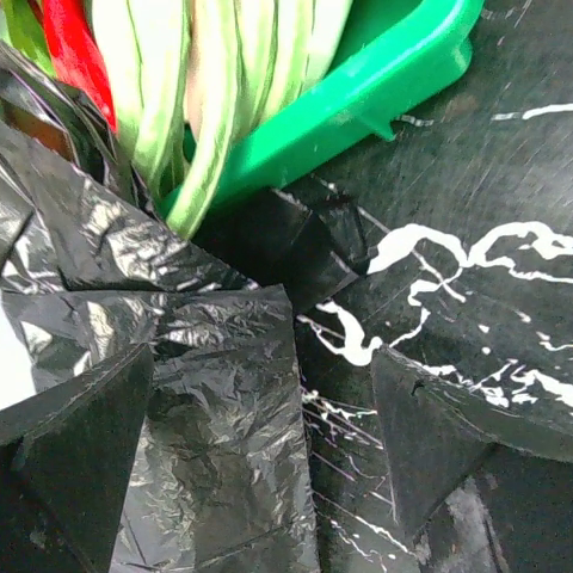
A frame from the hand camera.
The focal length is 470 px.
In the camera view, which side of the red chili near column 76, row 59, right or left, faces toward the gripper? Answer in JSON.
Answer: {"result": "right"}
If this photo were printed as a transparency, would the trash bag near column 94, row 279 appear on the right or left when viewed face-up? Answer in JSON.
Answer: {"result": "left"}
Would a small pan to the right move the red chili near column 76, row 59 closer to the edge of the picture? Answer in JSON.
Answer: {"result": "yes"}
